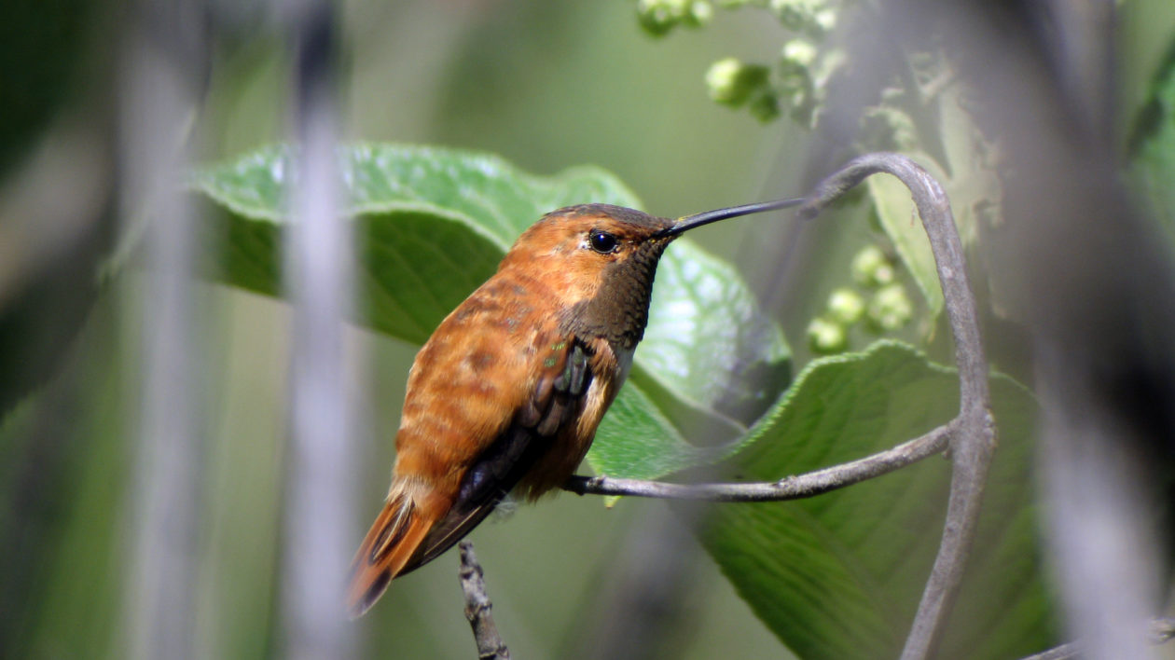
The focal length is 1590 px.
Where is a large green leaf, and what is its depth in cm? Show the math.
Location: (465, 243)
Edges: (207, 168), (781, 384)
Size in pixels = √((781 - 207)² + (384 - 168)²) = 613 px
Physical size ≈ 8.5 cm
Distance = focal length × physical size / size in pixels = 1590 × 8.5 / 613 = 22.0 cm
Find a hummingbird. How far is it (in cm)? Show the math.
Location: (516, 379)
Edges: (347, 605), (646, 213)
Size in pixels = √((646 - 347)² + (605 - 213)²) = 493 px
Physical size ≈ 6.7 cm
Distance = focal length × physical size / size in pixels = 1590 × 6.7 / 493 = 21.6 cm
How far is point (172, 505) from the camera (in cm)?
17.5
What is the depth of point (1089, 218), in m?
0.123
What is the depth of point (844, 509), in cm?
18.3
